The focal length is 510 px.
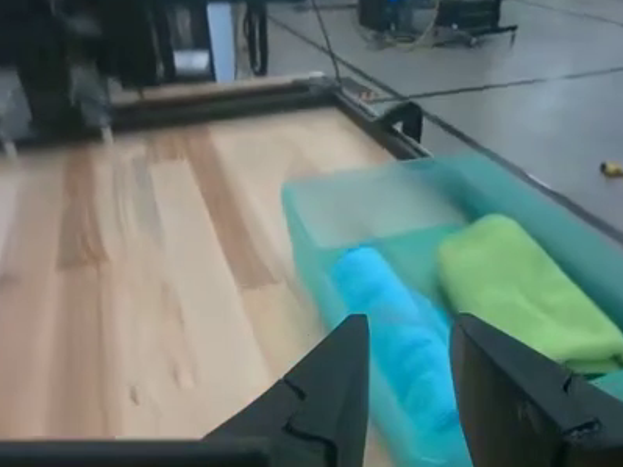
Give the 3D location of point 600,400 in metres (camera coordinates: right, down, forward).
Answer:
(0.038, 0.022, 0.063)

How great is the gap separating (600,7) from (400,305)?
659.9cm

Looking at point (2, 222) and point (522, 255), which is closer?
point (522, 255)

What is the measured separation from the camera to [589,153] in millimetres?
2710

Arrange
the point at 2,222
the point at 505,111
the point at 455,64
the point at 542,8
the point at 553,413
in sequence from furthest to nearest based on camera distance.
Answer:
the point at 542,8 > the point at 455,64 > the point at 505,111 > the point at 2,222 > the point at 553,413

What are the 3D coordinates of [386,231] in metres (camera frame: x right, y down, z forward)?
(0.069, -0.001, 0.458)

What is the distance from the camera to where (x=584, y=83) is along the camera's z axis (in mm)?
3776

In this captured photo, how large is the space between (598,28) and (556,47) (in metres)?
0.853

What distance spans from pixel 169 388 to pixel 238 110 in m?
0.488

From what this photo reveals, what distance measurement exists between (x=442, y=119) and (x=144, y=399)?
10.087ft

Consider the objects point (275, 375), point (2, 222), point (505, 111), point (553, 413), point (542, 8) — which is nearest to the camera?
point (553, 413)

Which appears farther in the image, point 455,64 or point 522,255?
point 455,64

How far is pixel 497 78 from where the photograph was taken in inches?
148.58

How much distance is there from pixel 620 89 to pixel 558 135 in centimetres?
123.5

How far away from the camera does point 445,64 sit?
412.3cm

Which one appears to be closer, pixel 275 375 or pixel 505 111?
pixel 275 375

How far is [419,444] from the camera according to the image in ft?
0.773

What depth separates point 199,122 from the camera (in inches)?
28.22

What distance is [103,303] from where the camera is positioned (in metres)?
0.397

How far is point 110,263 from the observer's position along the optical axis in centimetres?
44.3

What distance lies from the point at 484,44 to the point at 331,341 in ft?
17.242

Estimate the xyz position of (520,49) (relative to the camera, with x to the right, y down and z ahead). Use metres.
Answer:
(1.946, -1.714, 4.555)

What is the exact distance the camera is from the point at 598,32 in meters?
4.913
